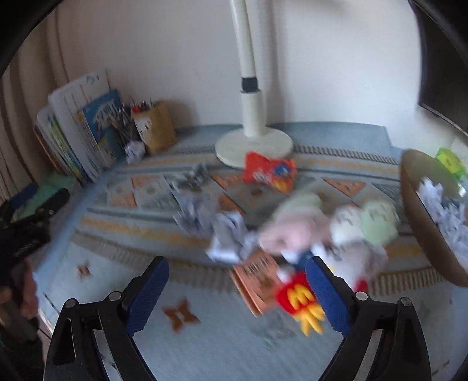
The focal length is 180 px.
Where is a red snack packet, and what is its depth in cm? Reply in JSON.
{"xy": [269, 171], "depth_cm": 26.9}
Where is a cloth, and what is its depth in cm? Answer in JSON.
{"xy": [205, 346], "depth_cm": 14.2}
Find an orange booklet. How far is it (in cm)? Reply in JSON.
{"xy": [257, 281], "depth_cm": 16.6}
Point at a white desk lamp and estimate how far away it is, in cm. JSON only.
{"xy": [253, 144], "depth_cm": 34.9}
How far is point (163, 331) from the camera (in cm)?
15.3
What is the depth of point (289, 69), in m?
0.295
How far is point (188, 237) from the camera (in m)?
0.237
